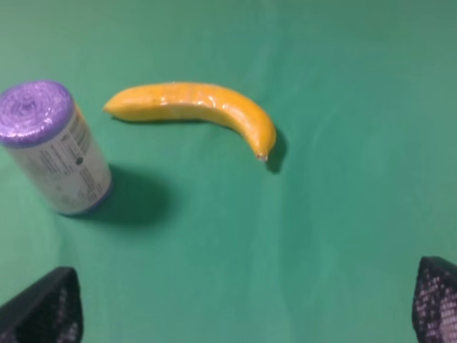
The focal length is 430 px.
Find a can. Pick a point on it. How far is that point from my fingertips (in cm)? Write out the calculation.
Where the fingertips would meet: at (243, 285), depth ≈ 12.0 cm
Can: at (53, 148), depth ≈ 32.3 cm
Forward = object depth − fingertip depth = 32.3 − 12.0 = 20.3 cm
Right of the fingertips ≈ -13.3 cm
Down from the fingertips ≈ -5.0 cm
Total distance = √(forward² + right² + down²) = √(20.3² + (-13.3)² + (-5.0)²) = 24.8 cm
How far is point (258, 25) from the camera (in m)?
0.539
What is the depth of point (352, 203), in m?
0.393
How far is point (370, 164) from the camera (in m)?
0.417
